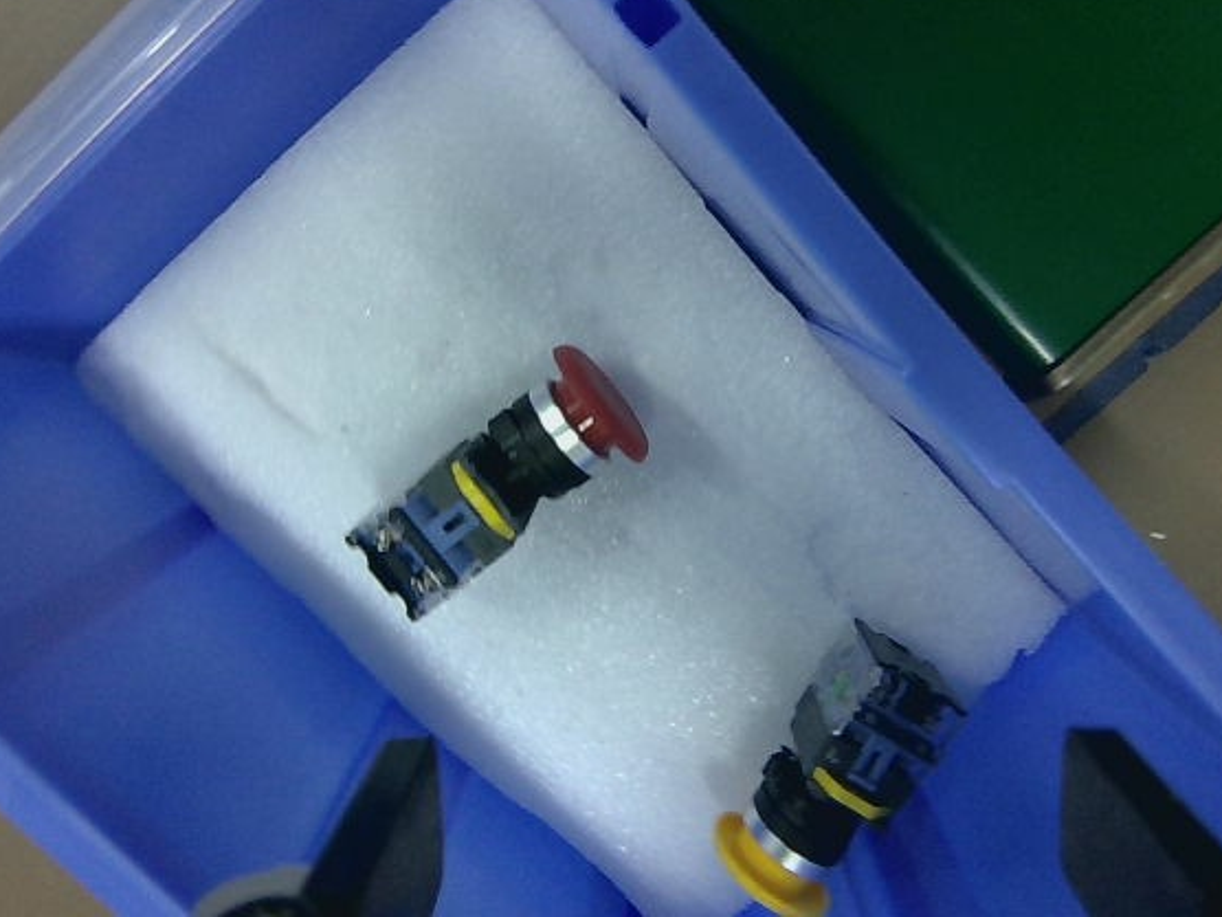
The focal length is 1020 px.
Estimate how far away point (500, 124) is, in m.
0.27
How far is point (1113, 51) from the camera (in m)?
0.23
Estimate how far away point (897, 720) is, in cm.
27.6
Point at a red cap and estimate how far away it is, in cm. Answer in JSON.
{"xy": [592, 401], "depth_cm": 26.4}
